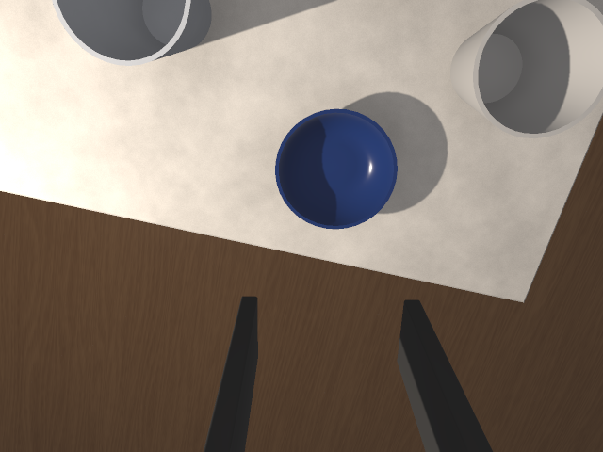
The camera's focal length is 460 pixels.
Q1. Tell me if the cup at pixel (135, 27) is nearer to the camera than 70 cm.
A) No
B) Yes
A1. B

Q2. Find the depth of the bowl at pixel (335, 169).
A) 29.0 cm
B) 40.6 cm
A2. B

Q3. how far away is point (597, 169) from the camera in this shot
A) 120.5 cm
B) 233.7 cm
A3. A

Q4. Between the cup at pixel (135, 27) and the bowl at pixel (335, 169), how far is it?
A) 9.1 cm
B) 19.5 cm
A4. B

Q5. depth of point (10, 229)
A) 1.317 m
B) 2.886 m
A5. A

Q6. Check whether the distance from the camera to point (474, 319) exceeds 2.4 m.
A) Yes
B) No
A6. B

